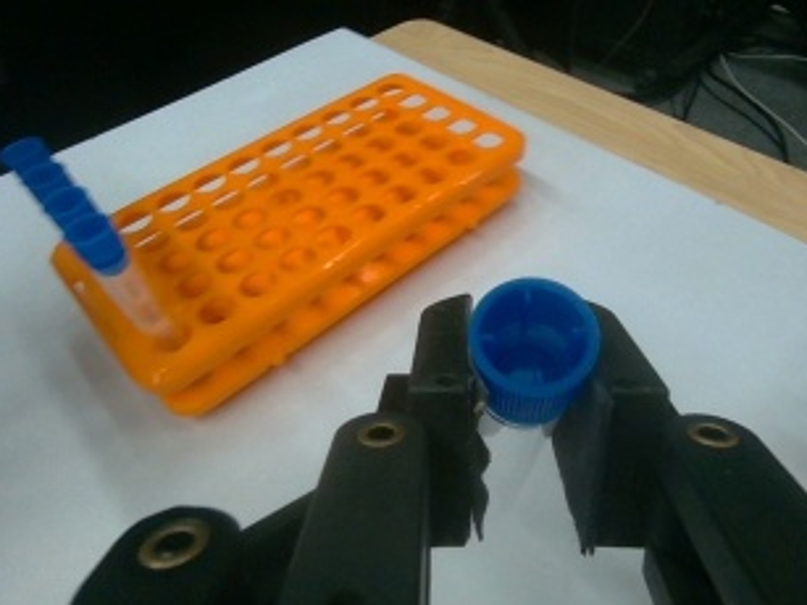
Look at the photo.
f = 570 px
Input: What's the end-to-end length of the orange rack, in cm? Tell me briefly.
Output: Somewhere around 23.8 centimeters.
